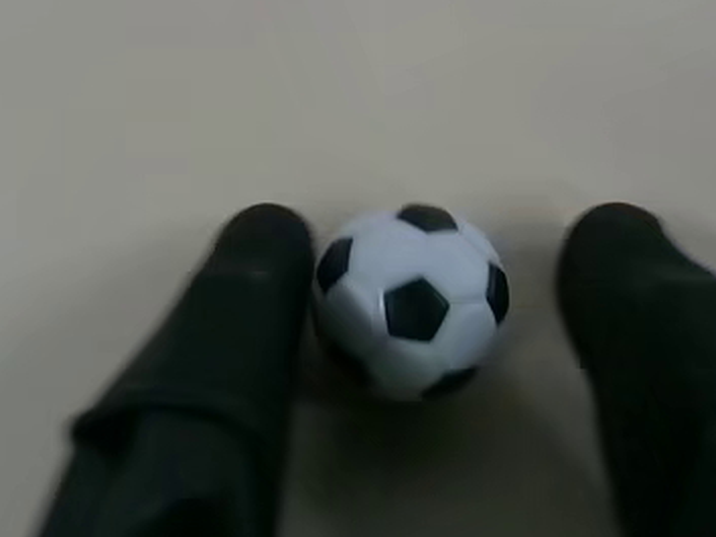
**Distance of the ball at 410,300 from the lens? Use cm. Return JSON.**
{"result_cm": 8.6}

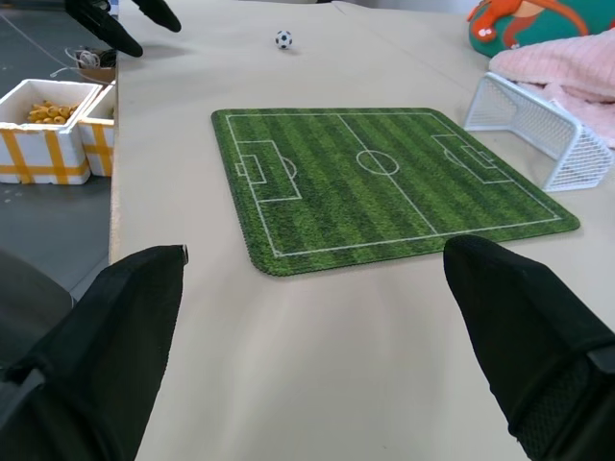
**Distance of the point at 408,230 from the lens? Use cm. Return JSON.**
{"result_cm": 23.3}

